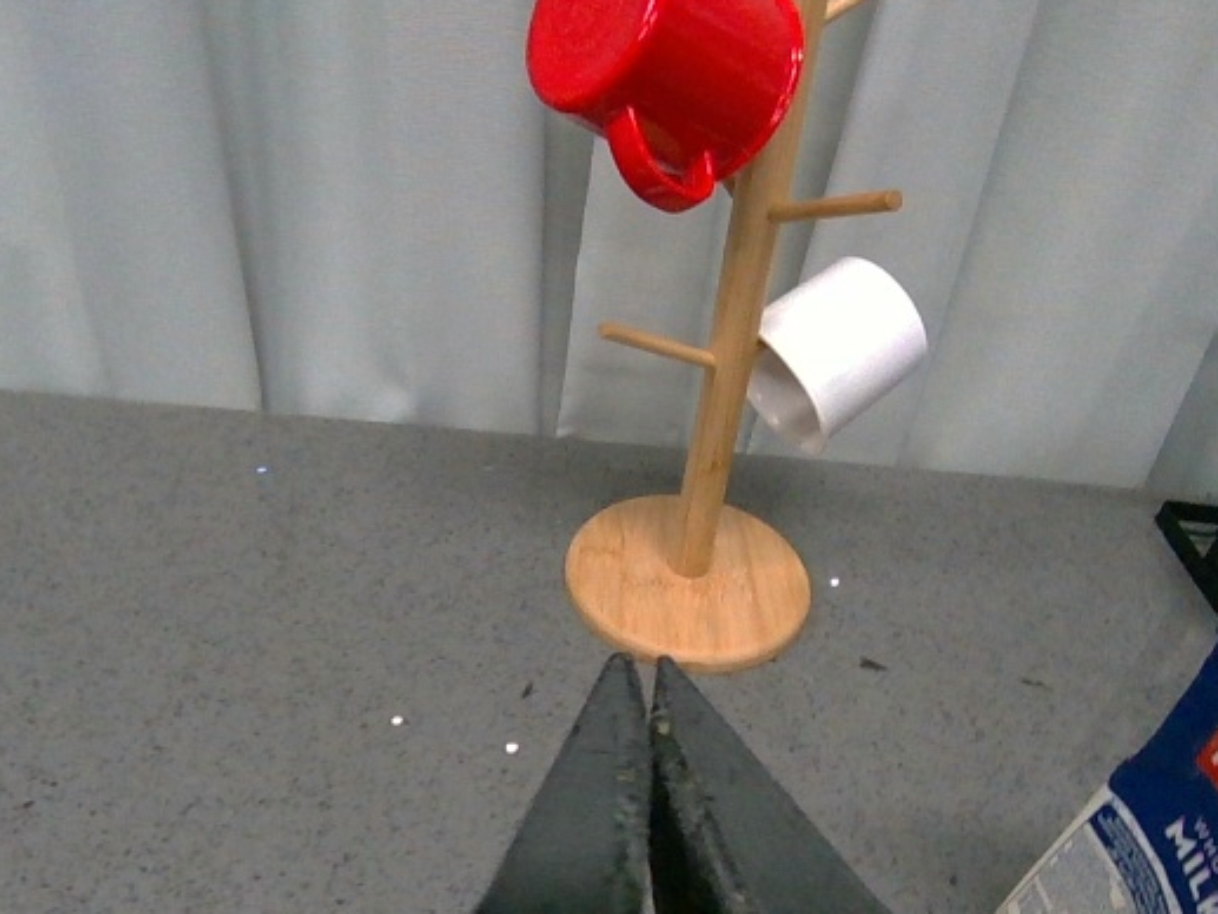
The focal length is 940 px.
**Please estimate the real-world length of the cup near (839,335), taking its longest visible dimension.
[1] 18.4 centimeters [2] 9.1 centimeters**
[2] 9.1 centimeters

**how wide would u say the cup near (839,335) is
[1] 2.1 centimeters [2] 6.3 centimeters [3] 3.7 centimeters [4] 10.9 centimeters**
[2] 6.3 centimeters

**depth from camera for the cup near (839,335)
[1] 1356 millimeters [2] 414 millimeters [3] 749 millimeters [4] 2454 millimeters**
[2] 414 millimeters

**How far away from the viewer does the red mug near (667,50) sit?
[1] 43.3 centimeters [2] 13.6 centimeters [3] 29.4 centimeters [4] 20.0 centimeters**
[3] 29.4 centimeters

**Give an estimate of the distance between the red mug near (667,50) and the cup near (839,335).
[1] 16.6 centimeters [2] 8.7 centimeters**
[1] 16.6 centimeters

